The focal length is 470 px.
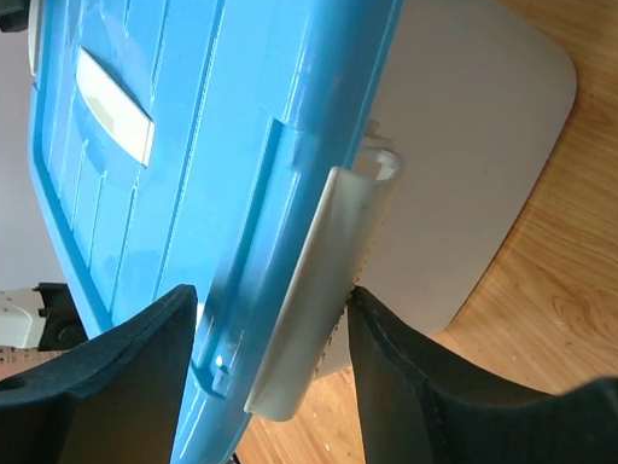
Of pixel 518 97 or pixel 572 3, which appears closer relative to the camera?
pixel 518 97

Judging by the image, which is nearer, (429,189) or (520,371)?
(429,189)

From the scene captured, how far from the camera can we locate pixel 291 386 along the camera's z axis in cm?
14.7

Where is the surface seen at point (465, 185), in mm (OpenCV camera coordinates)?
(69, -20, 209)

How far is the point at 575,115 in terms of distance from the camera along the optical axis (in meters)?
0.24

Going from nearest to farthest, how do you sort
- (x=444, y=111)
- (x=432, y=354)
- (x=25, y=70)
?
(x=432, y=354) < (x=444, y=111) < (x=25, y=70)

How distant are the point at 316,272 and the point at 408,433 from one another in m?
0.06

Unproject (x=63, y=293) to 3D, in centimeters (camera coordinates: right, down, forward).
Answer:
(-32.0, 8.0, 59.6)

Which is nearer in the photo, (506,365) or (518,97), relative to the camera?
(518,97)

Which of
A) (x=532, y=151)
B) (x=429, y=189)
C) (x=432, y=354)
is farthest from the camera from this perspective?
(x=532, y=151)

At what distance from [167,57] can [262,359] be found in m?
0.12

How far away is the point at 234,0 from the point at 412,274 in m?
0.15

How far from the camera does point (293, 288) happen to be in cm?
13.0

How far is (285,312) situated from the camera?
0.13 m

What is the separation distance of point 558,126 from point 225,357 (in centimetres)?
19.4

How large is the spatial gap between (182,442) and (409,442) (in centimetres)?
11.4

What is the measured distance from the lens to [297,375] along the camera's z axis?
145 mm

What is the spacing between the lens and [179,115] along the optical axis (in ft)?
0.56

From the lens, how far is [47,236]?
86.0 cm

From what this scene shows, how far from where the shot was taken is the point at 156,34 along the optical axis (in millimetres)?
185

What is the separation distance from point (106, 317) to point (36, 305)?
1.283ft

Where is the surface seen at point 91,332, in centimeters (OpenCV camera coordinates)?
(-11.9, 5.5, 25.0)

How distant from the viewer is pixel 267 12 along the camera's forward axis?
121 millimetres
